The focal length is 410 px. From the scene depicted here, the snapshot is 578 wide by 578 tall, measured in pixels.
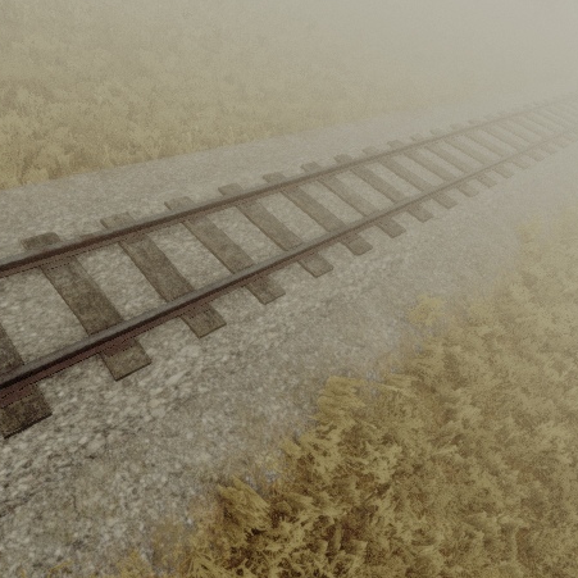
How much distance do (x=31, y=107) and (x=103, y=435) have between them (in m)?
7.89

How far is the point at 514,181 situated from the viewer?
438 inches

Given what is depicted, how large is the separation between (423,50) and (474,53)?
21.4 feet

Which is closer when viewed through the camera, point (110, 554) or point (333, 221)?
point (110, 554)

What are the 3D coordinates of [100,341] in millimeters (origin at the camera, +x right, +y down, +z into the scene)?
(-2057, 577, 4346)

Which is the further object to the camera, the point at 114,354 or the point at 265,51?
the point at 265,51

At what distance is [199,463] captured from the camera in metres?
4.11

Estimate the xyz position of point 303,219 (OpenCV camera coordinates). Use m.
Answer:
(0.23, -1.22, 7.32)

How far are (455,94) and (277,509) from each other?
51.8 feet

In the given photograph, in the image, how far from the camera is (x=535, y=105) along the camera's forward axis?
17244mm

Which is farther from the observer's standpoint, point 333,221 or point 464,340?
point 333,221

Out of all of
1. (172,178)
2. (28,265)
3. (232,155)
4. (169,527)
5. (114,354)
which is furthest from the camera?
(232,155)

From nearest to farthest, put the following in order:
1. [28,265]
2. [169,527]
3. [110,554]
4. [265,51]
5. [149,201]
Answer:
[110,554], [169,527], [28,265], [149,201], [265,51]

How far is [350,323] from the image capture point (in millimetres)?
6068

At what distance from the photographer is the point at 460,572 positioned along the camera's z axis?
14.2 ft

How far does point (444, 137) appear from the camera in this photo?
38.4 feet

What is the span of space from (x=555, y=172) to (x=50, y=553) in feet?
48.7

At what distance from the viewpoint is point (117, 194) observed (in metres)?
6.68

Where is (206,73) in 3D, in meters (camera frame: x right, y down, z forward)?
(-2.33, -6.02, 11.51)

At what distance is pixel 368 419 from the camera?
5211 millimetres

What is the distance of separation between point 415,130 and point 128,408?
11.0 metres

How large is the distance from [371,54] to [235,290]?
1507 cm

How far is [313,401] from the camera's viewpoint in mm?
5021
